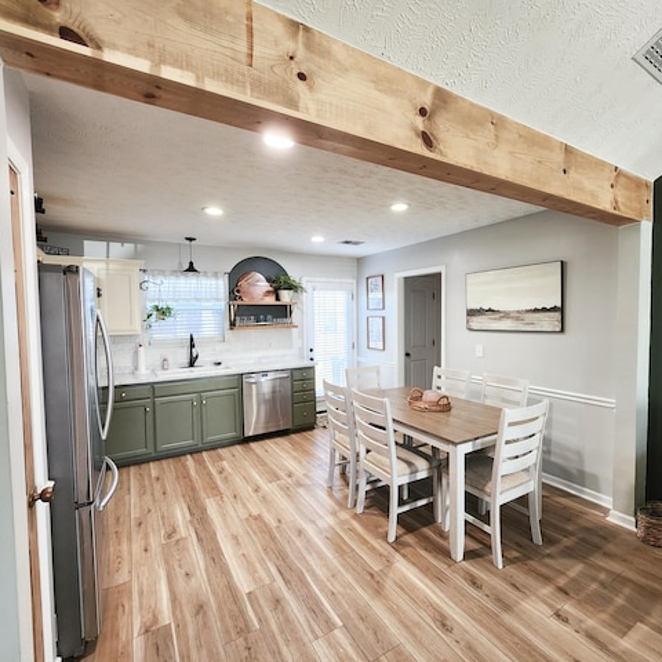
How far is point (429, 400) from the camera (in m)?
2.873
